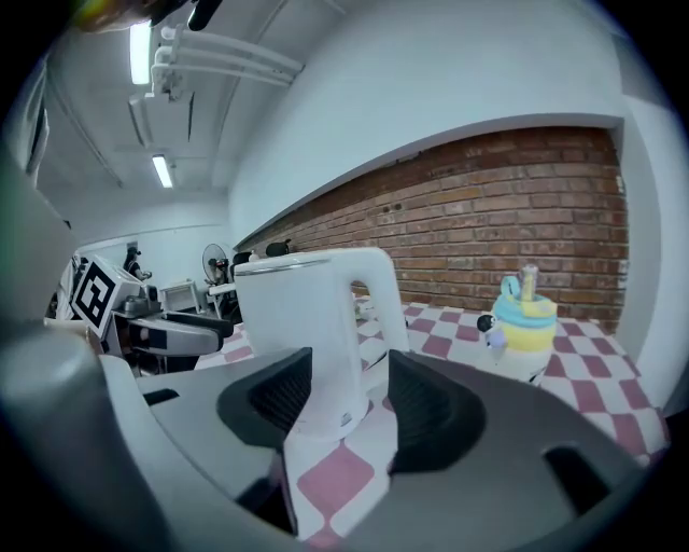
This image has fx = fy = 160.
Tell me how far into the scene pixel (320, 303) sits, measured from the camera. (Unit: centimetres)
Approximately 15.5 centimetres.
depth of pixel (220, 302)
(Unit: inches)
Its depth is about 64.0 inches.
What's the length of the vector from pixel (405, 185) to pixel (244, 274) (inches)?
31.9 inches or so.
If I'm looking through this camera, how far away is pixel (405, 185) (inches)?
It's 28.0 inches away.
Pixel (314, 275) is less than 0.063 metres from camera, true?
No
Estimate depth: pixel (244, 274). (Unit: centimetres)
It's 15.1 centimetres away.
